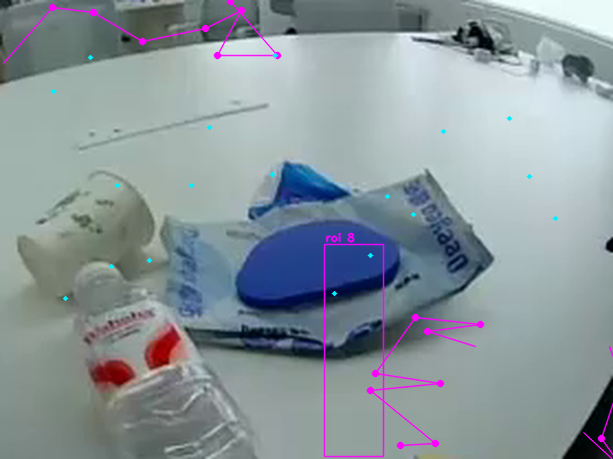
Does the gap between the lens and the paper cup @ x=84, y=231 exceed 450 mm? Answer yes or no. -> no
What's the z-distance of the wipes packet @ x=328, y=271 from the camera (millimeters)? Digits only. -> 303
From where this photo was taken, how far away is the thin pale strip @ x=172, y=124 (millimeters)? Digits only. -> 605
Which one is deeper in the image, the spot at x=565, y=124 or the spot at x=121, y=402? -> spot at x=565, y=124
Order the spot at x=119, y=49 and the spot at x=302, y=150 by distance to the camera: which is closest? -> spot at x=302, y=150
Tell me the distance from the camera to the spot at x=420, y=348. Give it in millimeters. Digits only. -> 284
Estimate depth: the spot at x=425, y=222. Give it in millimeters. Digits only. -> 316
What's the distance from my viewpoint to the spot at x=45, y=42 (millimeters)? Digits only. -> 1459
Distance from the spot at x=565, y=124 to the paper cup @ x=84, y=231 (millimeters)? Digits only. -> 898
